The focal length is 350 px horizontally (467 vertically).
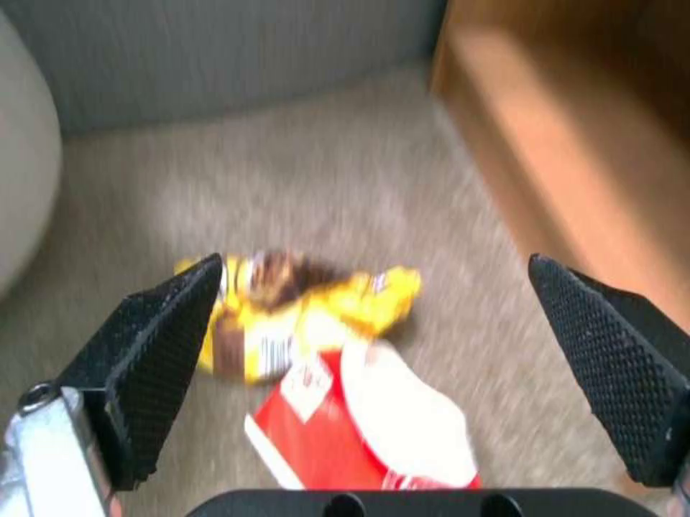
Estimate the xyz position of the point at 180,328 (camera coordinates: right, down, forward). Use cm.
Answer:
(-4.4, 1.4, 9.3)

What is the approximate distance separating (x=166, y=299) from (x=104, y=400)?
2.7 cm

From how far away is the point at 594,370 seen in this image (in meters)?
0.091

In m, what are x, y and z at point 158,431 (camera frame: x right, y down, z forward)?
(-0.046, 0.032, 0.084)

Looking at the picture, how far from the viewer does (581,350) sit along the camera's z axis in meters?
0.095

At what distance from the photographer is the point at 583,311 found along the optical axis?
0.310 feet

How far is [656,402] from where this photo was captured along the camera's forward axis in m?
0.073

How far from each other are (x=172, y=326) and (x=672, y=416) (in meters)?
0.113

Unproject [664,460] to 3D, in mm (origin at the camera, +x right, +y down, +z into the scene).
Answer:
(68, 33, 73)

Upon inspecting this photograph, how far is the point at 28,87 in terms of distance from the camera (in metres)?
0.250

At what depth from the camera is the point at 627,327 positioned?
3.18 inches

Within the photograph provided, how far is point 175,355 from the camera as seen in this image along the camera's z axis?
0.296 feet

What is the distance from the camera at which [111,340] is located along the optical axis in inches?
3.09

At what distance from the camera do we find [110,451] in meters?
0.071
